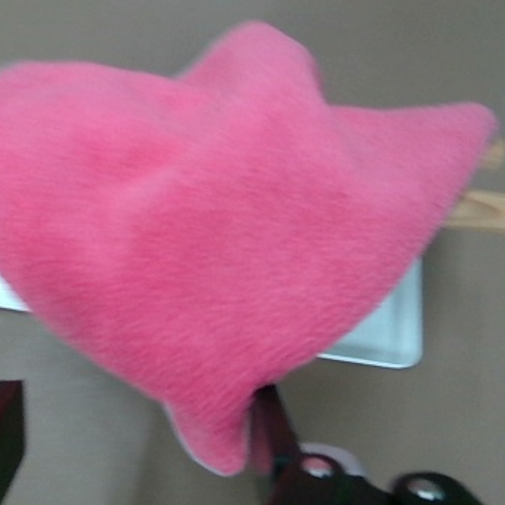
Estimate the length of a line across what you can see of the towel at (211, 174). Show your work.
Real size ≈ 11.5 cm
Opposite edges: (78, 62), (372, 309)
Apparent size = √((372 - 78)² + (309 - 62)²) = 384 px
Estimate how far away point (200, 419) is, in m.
0.151
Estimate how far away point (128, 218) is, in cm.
15.3
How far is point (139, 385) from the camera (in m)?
0.154
